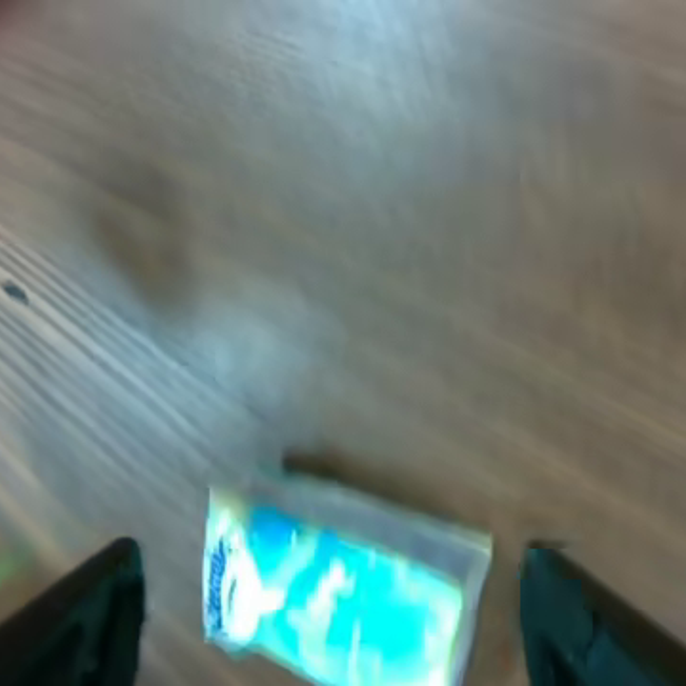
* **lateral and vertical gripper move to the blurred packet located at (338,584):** 0.2 cm to the right, then 4.3 cm down.
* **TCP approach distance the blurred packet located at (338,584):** 3.8 cm.
